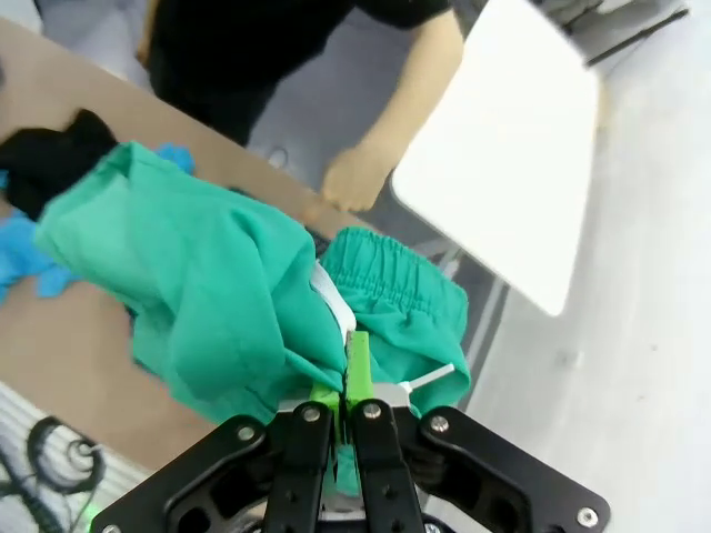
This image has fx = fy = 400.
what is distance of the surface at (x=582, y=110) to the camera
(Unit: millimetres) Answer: 1271 mm
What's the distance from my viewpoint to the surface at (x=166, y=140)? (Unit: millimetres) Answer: 679 mm
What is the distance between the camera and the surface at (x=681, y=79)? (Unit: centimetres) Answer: 148.3 cm
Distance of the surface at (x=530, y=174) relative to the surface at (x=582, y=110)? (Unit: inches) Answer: 21.8 in
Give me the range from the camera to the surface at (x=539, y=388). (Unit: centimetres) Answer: 142.5 cm
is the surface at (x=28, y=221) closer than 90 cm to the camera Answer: yes
